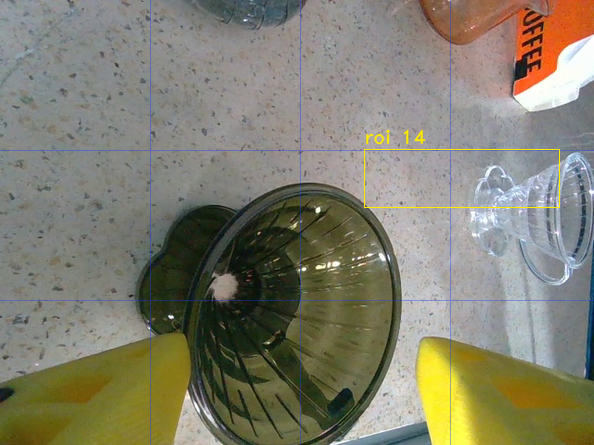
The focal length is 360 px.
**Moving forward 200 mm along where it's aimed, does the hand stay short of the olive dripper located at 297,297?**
No.

